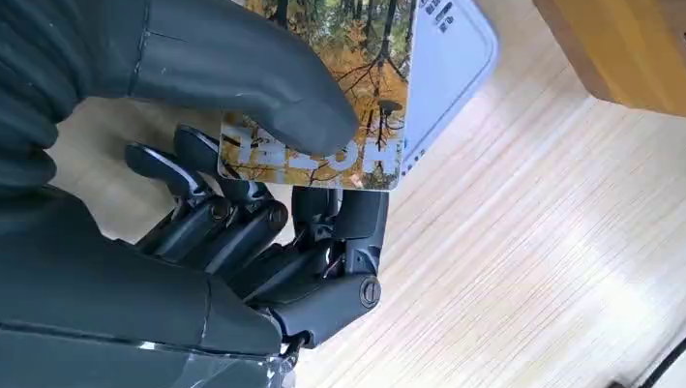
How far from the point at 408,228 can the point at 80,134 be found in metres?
0.15

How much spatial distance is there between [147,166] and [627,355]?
1.219 feet

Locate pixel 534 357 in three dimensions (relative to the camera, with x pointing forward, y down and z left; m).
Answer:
(0.289, 0.114, -0.133)

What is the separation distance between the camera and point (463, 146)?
205mm

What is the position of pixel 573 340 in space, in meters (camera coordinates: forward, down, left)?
(0.296, 0.104, -0.164)

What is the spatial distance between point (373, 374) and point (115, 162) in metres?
0.18

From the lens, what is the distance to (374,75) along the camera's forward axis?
0.377ft

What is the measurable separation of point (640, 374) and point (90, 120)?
0.43m

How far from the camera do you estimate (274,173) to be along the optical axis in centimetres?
12.1

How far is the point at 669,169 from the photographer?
0.26 m

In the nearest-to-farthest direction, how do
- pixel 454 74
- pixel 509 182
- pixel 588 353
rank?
pixel 454 74 → pixel 509 182 → pixel 588 353

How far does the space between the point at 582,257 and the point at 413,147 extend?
0.556 ft

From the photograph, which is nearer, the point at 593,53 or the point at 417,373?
the point at 593,53

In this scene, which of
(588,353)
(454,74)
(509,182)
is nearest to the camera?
(454,74)

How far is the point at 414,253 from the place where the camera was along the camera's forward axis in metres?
0.22

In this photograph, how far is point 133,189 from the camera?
17.6 cm

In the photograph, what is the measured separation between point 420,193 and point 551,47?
0.310 feet

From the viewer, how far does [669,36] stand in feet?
0.47

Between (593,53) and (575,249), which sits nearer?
(593,53)

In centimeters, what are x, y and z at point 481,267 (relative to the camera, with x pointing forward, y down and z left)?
(23.9, 4.2, -7.9)

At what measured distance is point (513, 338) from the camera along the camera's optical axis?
273 millimetres

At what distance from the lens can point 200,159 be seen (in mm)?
141

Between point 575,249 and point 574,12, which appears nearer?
point 574,12
